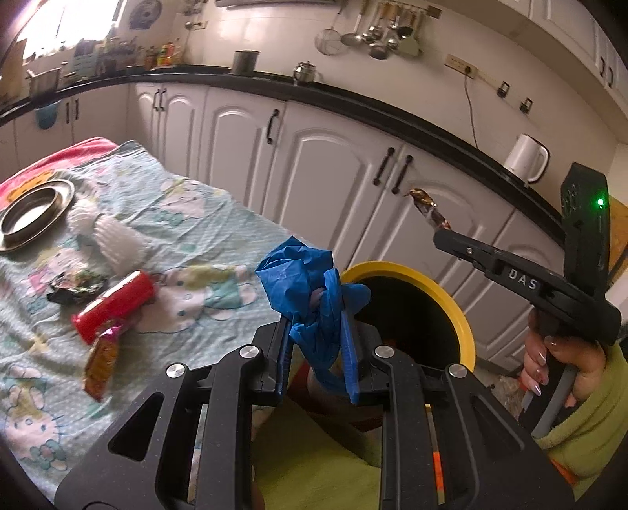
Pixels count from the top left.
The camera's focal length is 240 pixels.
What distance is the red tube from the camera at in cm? 15.0
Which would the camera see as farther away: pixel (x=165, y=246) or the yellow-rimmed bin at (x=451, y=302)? yellow-rimmed bin at (x=451, y=302)
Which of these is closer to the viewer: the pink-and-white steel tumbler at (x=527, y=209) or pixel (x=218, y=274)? Pink-and-white steel tumbler not found.
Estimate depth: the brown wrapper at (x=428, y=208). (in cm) 19.6
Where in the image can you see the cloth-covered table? (x=203, y=228)
